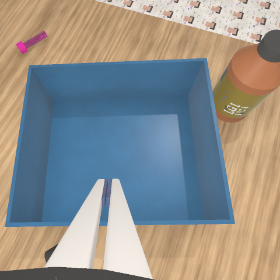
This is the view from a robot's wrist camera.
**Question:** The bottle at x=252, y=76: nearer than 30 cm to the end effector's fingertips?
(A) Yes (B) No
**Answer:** A

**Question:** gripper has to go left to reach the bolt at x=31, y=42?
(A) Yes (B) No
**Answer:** A

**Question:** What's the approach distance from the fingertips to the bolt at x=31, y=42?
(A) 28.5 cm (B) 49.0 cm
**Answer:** A

